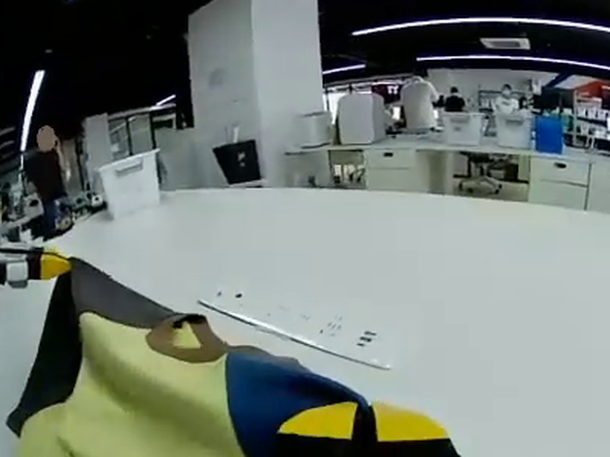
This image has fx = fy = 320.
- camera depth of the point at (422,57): 538.8 centimeters
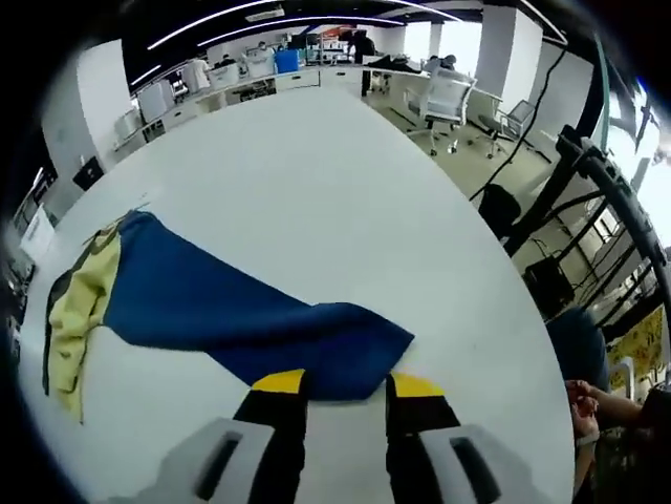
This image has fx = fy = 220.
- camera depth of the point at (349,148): 28.7 centimeters
